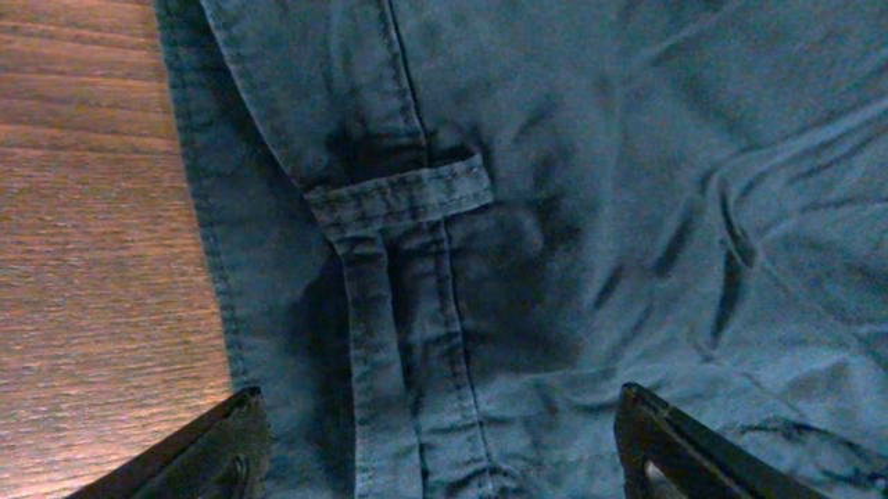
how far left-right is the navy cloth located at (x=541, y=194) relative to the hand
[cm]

I'd say 2.9 cm to the right.

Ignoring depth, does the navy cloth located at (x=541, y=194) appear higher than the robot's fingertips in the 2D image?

Yep.

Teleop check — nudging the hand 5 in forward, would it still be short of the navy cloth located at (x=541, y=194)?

nope

